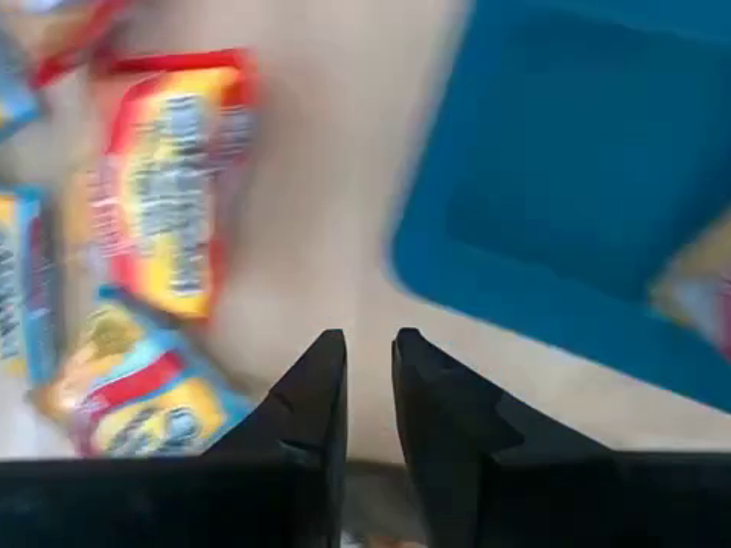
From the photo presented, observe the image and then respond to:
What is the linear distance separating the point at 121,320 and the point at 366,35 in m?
0.199

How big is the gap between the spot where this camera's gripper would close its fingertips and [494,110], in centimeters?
16.0

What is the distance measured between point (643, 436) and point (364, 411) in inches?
5.62

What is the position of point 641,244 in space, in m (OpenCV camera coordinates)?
(0.122, -0.013, 0.228)

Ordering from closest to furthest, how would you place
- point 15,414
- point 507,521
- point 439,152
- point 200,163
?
point 507,521 < point 200,163 < point 439,152 < point 15,414

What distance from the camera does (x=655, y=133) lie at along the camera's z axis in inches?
8.46

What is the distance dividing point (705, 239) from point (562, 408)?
0.343 ft

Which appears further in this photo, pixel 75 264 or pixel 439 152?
pixel 75 264

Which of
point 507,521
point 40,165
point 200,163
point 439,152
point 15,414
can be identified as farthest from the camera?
point 15,414

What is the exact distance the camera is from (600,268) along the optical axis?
23.5cm

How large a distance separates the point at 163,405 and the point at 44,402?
0.296 feet

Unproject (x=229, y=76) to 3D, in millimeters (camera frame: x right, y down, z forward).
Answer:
(-59, -85, 210)

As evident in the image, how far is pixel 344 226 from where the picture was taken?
26.2 cm

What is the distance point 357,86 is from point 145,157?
0.106 metres

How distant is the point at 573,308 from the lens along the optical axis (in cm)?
24.2

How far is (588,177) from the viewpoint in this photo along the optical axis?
8.88 inches

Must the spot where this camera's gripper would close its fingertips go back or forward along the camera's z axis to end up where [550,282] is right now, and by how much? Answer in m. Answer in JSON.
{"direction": "forward", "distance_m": 0.132}

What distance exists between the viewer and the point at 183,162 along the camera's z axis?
0.218m

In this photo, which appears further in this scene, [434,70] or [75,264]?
[75,264]

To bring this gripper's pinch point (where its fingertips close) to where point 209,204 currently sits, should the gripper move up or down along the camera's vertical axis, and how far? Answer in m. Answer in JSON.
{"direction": "up", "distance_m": 0.051}

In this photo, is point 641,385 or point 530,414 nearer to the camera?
point 530,414

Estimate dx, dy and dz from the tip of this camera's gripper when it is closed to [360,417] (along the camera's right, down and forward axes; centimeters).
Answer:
(-0.6, 6.6, 18.4)

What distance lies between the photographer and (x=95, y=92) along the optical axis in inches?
8.92

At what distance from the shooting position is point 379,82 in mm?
237

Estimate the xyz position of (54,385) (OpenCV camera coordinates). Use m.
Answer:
(-0.191, 0.069, 0.288)

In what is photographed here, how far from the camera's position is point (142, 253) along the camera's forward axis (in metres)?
0.242

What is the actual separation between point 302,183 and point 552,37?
132 mm
